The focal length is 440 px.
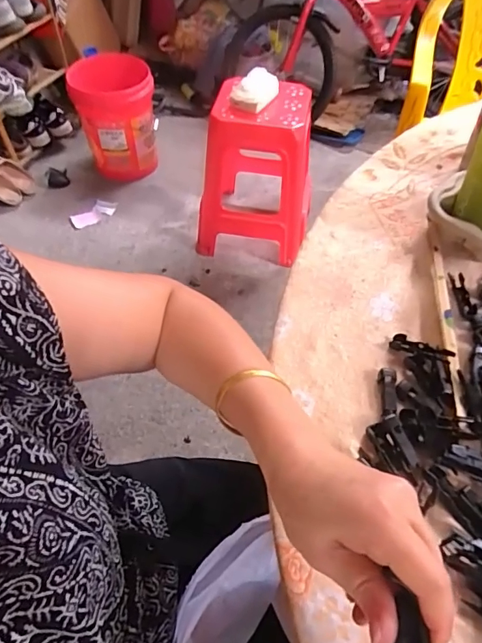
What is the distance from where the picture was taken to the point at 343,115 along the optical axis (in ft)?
7.11

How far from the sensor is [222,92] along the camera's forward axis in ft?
4.20

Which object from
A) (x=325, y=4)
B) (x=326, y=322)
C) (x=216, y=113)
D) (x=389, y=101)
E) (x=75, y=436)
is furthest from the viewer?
(x=389, y=101)

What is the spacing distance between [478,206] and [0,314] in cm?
43.5

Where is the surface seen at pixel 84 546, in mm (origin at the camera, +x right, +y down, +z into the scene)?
(-100, 145, 277)

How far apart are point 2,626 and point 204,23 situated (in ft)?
7.27

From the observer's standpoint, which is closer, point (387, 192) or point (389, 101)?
point (387, 192)

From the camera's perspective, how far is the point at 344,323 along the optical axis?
42.9cm

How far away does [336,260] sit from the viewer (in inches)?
18.94

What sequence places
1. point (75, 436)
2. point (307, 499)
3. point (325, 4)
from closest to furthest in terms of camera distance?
point (307, 499)
point (75, 436)
point (325, 4)

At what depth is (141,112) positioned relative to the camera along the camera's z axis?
1571mm

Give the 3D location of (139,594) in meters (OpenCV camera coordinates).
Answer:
(-0.091, 0.244, 0.382)

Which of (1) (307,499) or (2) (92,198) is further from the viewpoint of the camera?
(2) (92,198)

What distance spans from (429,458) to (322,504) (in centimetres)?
15.6

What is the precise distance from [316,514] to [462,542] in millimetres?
144

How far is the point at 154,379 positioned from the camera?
4.145 ft

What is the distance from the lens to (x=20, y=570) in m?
0.24

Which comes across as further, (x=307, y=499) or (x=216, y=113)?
(x=216, y=113)

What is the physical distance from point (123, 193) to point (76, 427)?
1.55m

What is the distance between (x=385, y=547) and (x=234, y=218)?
4.438ft

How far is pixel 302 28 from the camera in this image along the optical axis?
6.261 feet

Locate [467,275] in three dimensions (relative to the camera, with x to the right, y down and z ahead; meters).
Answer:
(0.237, -0.046, 0.466)

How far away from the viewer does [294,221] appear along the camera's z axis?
1.48 meters
